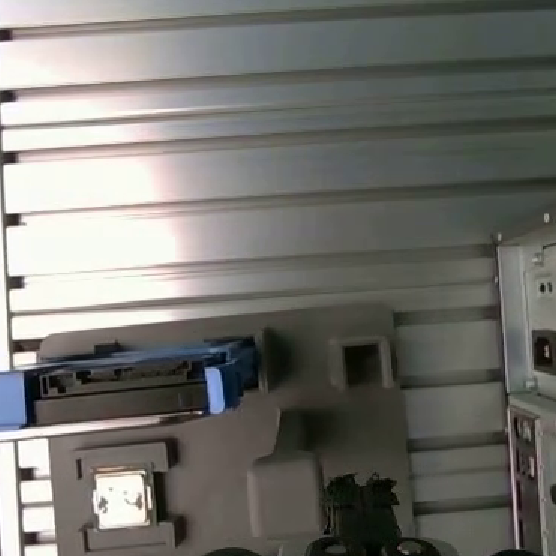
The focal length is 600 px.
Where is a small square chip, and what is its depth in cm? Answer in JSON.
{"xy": [123, 496], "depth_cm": 34.6}
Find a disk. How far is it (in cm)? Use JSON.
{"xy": [117, 387], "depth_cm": 21.5}
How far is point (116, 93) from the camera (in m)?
0.38
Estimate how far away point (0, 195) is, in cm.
37.1
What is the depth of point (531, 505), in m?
0.33
